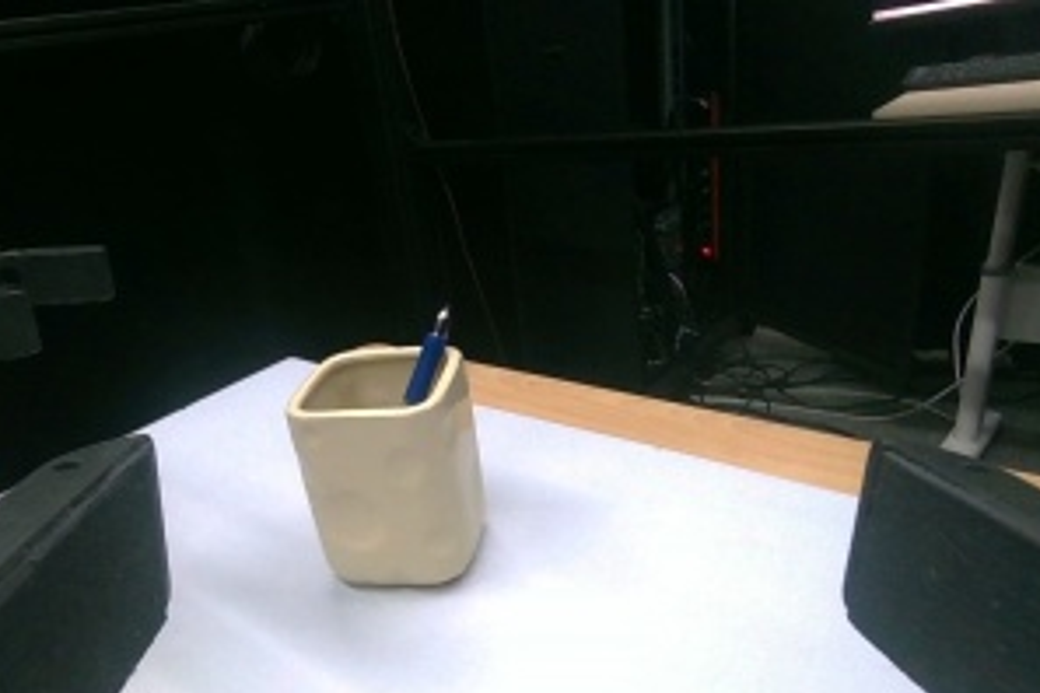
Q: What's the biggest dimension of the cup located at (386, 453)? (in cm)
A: 13.1
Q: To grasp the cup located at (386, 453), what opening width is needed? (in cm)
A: 9.0
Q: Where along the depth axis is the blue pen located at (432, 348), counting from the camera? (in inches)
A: 16.2
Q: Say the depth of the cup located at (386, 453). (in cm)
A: 36.2
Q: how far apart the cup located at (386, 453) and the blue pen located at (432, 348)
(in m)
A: 0.077
